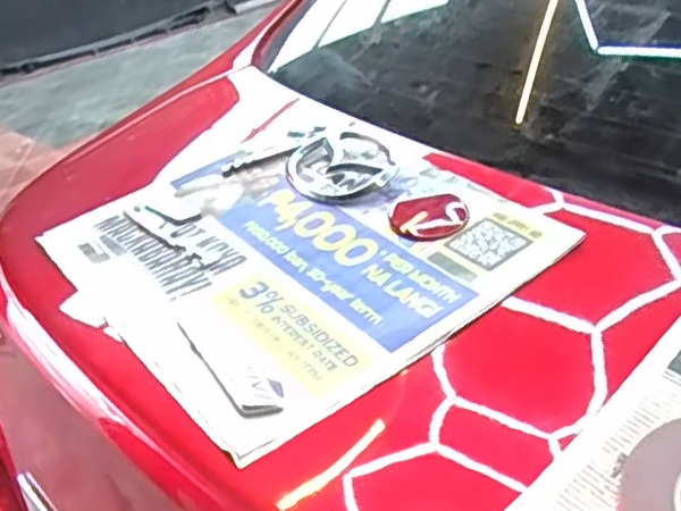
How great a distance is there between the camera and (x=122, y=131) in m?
0.754

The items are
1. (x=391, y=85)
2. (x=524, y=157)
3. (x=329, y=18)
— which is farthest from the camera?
(x=329, y=18)

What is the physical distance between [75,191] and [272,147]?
0.613ft

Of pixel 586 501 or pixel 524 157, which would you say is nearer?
pixel 586 501

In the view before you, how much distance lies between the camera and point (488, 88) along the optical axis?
0.667 metres

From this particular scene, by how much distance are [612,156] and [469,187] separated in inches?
4.56

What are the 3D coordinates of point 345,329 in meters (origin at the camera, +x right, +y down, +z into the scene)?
(0.003, 0.046, 0.447)

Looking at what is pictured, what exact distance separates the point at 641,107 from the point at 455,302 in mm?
257

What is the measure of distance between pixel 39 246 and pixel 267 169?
19.8 centimetres

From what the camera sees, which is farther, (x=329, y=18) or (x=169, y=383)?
(x=329, y=18)

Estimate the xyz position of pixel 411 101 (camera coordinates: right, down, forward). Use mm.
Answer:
(68, -148, 690)

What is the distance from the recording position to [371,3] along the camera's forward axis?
54.08 inches

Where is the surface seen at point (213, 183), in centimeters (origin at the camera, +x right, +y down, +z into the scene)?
(-11.0, -6.3, 62.4)

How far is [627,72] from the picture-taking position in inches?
23.78

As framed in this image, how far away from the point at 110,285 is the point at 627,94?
17.11 inches

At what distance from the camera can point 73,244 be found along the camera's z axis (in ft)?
1.872

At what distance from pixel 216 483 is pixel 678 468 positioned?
21.9 centimetres

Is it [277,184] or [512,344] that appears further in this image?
[277,184]

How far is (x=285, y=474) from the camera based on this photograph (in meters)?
0.358

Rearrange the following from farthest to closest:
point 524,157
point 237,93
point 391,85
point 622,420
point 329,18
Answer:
point 329,18 > point 237,93 > point 391,85 > point 524,157 > point 622,420

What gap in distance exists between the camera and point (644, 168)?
0.551 m

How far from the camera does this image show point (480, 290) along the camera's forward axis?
0.465 m

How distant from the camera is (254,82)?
80.3 centimetres
